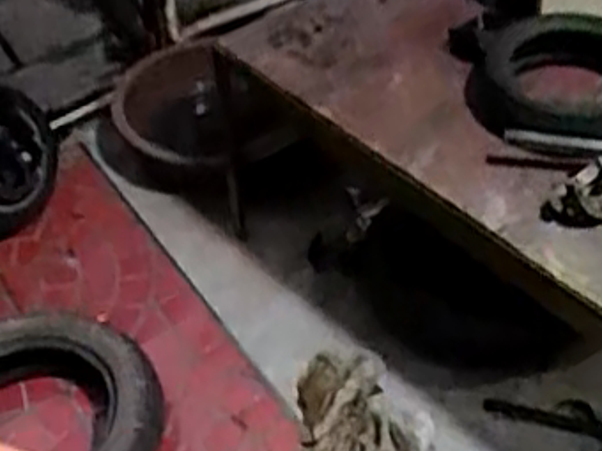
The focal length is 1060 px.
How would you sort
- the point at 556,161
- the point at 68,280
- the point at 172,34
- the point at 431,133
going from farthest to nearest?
the point at 172,34 > the point at 68,280 > the point at 431,133 > the point at 556,161

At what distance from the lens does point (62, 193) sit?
1.773 metres

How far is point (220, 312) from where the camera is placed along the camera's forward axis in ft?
5.375

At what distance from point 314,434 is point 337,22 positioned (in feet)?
1.953

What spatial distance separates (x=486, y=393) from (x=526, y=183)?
0.378m

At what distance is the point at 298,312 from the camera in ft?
5.330

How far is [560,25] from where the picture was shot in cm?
143.4

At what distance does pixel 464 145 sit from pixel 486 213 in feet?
0.411

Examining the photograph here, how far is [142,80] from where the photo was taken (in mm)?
2008

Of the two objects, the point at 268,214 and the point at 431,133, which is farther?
the point at 268,214

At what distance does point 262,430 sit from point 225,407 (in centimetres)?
7.1

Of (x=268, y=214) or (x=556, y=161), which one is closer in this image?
(x=556, y=161)

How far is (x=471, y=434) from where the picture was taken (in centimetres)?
145.7

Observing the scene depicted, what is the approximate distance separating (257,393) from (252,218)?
1.110ft

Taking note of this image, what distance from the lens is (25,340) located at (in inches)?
60.33

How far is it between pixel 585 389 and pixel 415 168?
17.36 inches

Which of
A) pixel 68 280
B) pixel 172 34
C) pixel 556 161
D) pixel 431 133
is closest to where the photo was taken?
pixel 556 161

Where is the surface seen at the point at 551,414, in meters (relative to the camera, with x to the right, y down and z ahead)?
(0.356, 0.269, 1.488)

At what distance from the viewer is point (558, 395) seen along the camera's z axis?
152.3 cm

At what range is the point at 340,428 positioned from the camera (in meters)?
1.451

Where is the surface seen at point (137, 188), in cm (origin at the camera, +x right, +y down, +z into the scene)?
(-27.0, -6.1, 177.3)

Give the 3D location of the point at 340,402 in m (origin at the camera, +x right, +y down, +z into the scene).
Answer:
(0.055, 0.244, 1.455)

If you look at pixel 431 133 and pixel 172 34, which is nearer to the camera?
pixel 431 133
